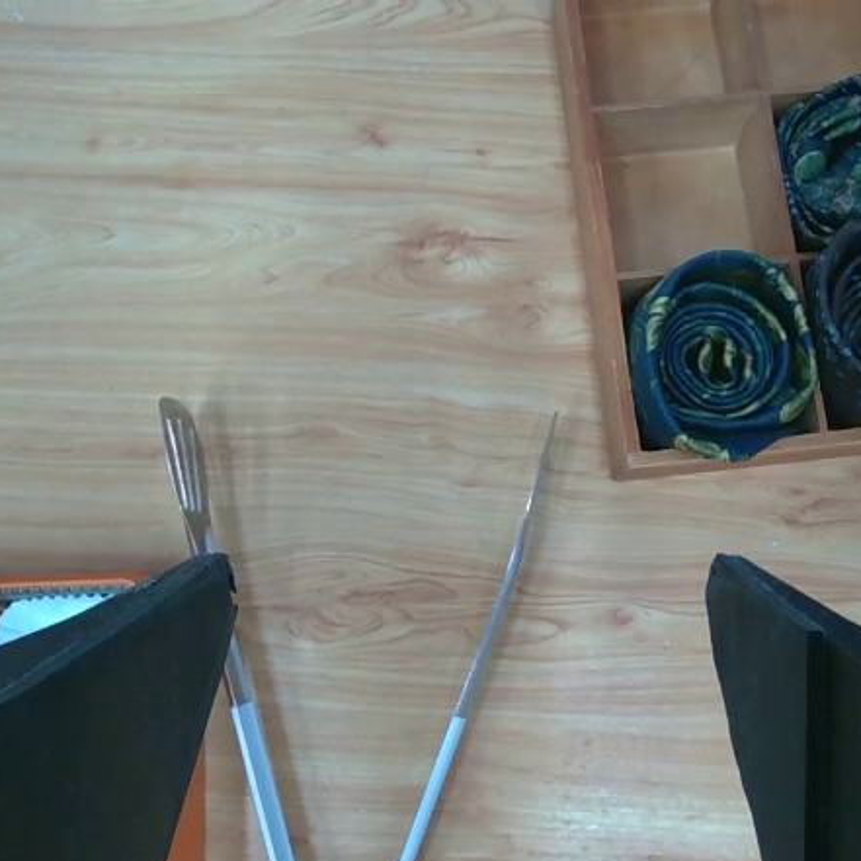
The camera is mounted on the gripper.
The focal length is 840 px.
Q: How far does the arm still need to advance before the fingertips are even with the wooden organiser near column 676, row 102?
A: 31.1 centimetres
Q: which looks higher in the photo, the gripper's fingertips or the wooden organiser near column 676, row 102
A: the wooden organiser near column 676, row 102
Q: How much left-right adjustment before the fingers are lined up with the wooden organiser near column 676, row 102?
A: right 8.9 centimetres
